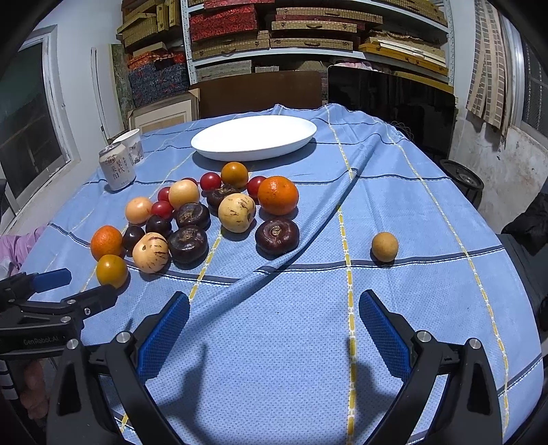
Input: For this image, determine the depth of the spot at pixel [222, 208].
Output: 0.210 m.
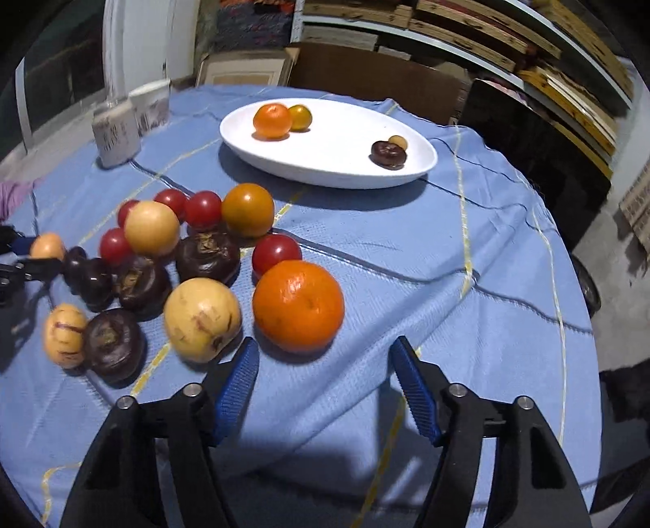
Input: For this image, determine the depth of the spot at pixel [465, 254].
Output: 0.190 m.
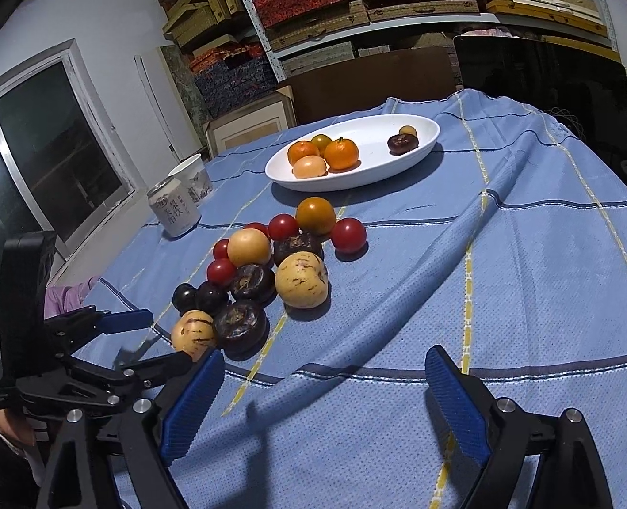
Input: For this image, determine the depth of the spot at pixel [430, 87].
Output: 1.026 m.
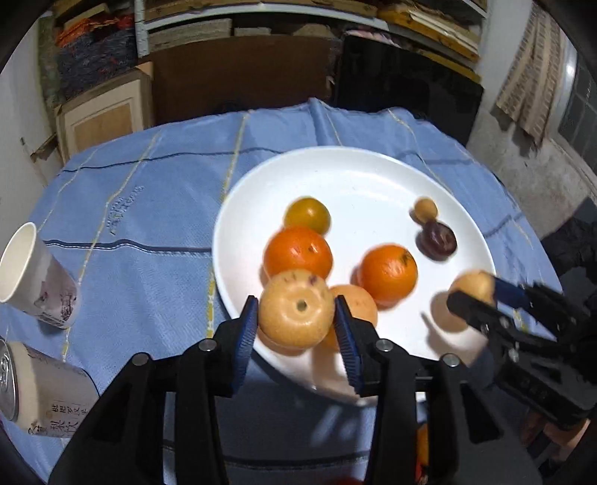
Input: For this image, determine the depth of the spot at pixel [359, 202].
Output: 0.234 m.
